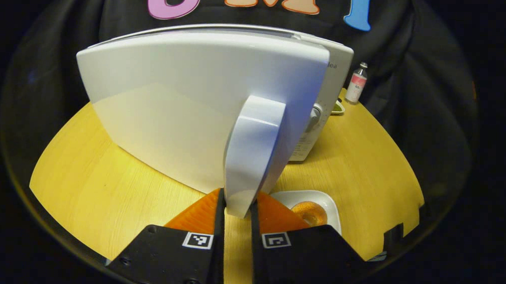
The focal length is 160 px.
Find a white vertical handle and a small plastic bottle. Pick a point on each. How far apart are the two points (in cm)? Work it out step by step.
White vertical handle: at (257, 126), depth ≈ 7.1 cm
Small plastic bottle: at (360, 76), depth ≈ 41.7 cm
Difference across the image ≈ 45.7 cm
Depth difference = 41.7 − 7.1 = 34.6 cm
Total distance = √(difference across the image² + depth difference²) = √(45.7² + 34.6²) = 57.3 cm
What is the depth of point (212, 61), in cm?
8.0
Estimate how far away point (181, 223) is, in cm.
7.8
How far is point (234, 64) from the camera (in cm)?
7.7
